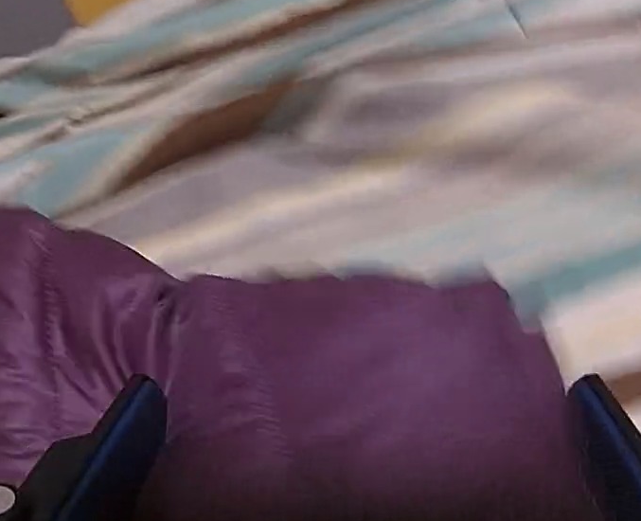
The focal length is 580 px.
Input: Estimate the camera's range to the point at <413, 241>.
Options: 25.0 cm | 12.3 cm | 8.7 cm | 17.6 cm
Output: 25.0 cm
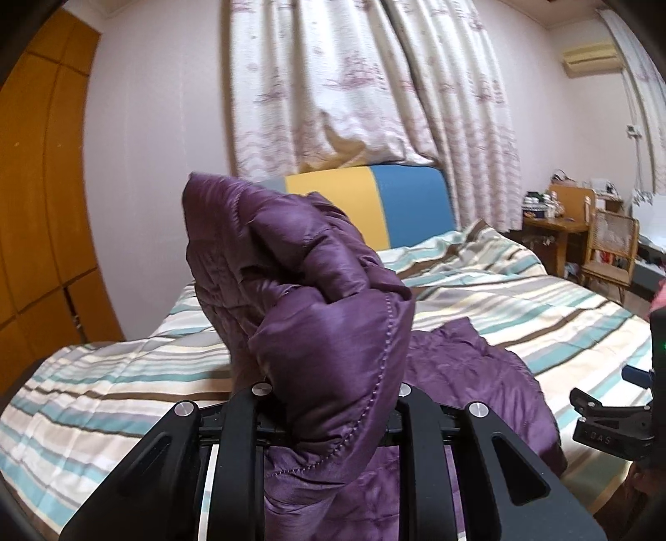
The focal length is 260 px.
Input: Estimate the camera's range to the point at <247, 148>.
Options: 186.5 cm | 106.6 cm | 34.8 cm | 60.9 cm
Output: 106.6 cm
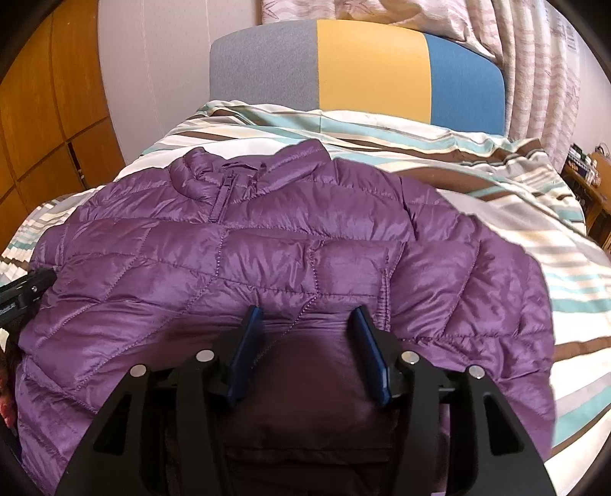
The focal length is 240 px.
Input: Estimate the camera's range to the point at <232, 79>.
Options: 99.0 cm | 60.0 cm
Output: 60.0 cm
